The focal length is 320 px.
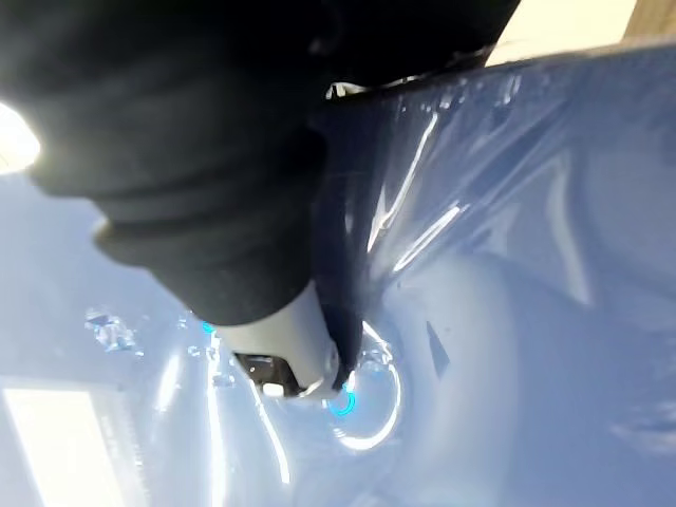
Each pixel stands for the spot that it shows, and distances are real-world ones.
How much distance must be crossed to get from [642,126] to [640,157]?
0.033 ft

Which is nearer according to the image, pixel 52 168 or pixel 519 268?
pixel 52 168

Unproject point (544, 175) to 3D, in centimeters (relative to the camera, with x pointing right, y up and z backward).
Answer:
(6.9, 2.9, -10.3)

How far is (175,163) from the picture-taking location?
0.060 meters

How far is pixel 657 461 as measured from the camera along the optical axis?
0.444 ft

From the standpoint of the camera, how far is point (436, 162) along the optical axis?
5.34 inches

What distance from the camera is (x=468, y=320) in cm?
12.6

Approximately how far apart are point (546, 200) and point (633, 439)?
0.353ft

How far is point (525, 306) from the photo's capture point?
10.9 cm

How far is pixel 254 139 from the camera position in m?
0.065

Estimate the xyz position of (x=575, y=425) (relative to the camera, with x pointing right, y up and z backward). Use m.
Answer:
(0.106, -0.068, -0.137)

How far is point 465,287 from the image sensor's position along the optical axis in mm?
126

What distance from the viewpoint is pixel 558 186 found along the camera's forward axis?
0.350ft

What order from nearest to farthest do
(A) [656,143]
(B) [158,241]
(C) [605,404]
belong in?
(B) [158,241]
(A) [656,143]
(C) [605,404]

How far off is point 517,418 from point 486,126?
0.129m

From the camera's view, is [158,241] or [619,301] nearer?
[158,241]

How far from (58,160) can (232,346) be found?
2.76 inches

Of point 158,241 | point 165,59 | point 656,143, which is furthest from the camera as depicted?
point 656,143

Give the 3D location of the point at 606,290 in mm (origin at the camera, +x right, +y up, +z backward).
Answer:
(99, -9, -113)

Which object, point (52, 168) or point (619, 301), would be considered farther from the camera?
point (619, 301)

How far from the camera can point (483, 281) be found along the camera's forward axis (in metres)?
0.118
